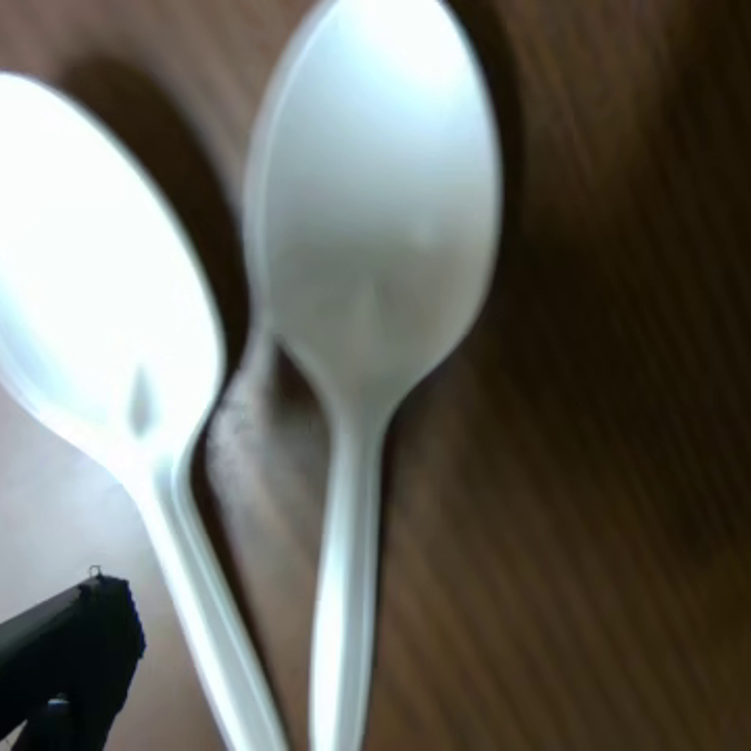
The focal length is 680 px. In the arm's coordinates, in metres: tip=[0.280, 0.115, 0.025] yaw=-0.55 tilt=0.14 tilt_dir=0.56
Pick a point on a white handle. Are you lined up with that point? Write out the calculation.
White handle: pixel (349, 549)
Going straight down, the gripper lands at: (429, 488)
Error right in the image ≈ -0.015 m
Error up in the image ≈ -0.013 m
Image right, in the arm's axes = (cos(yaw), sin(yaw)) = (cos(-0.55), sin(-0.55)) = (0.853, -0.523)
Image up, in the arm's axes = (-sin(yaw), cos(yaw)) = (0.523, 0.853)
Move = error right × image right + error up × image up = -0.015 × (0.853, -0.523) + (-0.013) × (0.523, 0.853) = (-0.020, -0.003) m
Target = tip + move = (0.280, 0.115) + (-0.020, -0.003) = (0.260, 0.112) m
Distance to move = √((-0.020)² + (-0.003)²) = 0.02022 m
Lined up (within 0.02 m)? 0.02022 ≥ 0.02, so no
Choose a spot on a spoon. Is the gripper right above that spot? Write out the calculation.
Spoon: pixel (80, 301)
Going straight down, the gripper lands at: (429, 488)
Error right in the image ≈ -0.057 m
Error up in the image ≈ 0.038 m
Image right, in the arm's axes = (cos(yaw), sin(yaw)) = (cos(-0.55), sin(-0.55)) = (0.853, -0.523)
Image up, in the arm's axes = (-sin(yaw), cos(yaw)) = (0.523, 0.853)
Move = error right × image right + error up × image up = -0.057 × (0.853, -0.523) + 0.038 × (0.523, 0.853) = (-0.029, 0.062) m
Target = tip + move = (0.280, 0.115) + (-0.029, 0.062) = (0.251, 0.177) m
Distance to move = √((-0.029)² + 0.062²) = 0.068 m
Lined up (within 0.02 m)? 0.068 ≥ 0.02, so no
